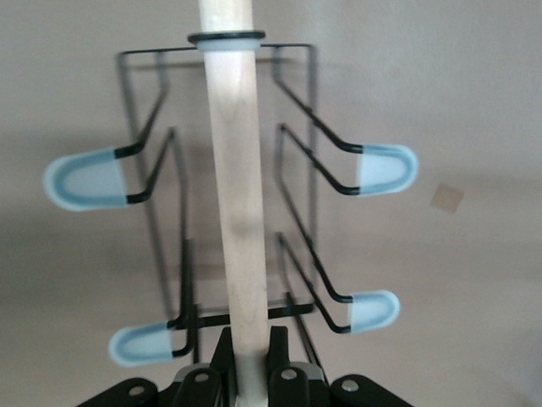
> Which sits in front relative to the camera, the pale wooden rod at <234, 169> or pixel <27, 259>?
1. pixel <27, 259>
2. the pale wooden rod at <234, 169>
2
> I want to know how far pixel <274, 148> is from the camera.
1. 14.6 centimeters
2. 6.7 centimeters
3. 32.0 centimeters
3
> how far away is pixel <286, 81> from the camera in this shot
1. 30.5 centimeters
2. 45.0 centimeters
1
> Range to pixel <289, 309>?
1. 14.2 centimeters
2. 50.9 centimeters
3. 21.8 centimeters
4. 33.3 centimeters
4
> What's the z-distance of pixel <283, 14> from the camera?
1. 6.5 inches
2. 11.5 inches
2
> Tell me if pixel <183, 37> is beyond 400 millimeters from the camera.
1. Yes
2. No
2
